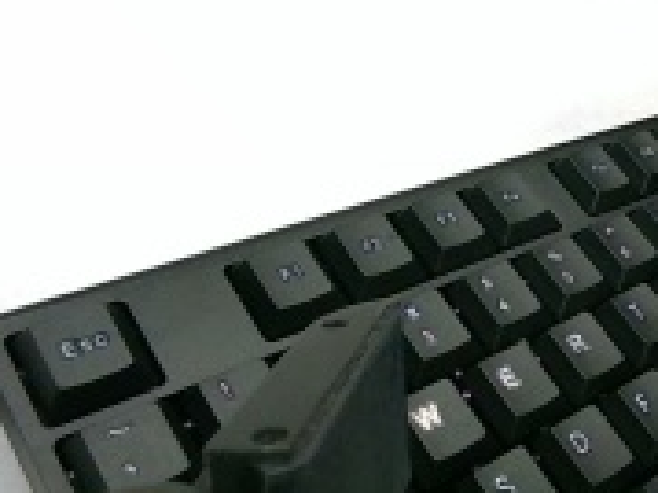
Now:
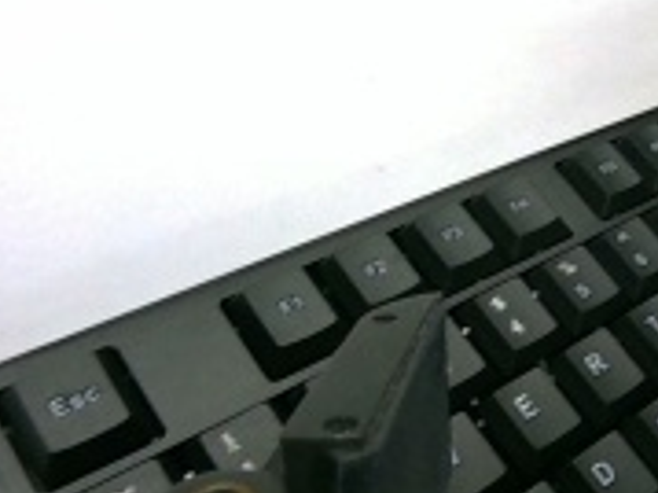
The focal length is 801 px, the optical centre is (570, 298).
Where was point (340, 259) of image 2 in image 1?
[339, 235]
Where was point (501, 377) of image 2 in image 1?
[485, 350]
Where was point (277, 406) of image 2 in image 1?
[272, 363]
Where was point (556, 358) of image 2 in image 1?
[539, 336]
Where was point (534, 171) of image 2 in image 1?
[528, 168]
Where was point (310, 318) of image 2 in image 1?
[308, 285]
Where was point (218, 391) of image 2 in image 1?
[218, 346]
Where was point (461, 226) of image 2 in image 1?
[455, 212]
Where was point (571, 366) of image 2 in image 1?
[554, 343]
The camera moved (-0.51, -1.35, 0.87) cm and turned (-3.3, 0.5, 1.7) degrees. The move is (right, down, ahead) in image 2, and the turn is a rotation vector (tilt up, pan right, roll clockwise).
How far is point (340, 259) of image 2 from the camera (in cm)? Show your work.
In image 1: (339, 235)
Lens distortion: small
Without the rotation = (339, 235) rotated by (3.3, -0.5, -1.7) degrees = (328, 195)
Parallax in y = 195 - 259 = -64 px
Pixels from centre = 195 - 298 = -103 px
Depth = (focal length * move down - pixels from centre * move ahead) / parallax = (801 * (-1.35) - (-103) * 0.87) / (-64) = (-1081.35 - (-89.61)) / (-64) = -991.74 / (-64) = 15.5 cm
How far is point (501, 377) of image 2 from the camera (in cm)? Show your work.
In image 1: (485, 350)
Lens distortion: small
Without the rotation = (485, 350) rotated by (3.3, -0.5, -1.7) degrees = (479, 306)
Parallax in y = 306 - 377 = -71 px
Pixels from centre = 306 - 298 = 8 px
Depth = (focal length * move down - pixels from centre * move ahead) / parallax = (801 * (-1.35) - 8 * 0.87) / (-71) = (-1081.35 - 6.96) / (-71) = -1088.31 / (-71) = 15.3 cm
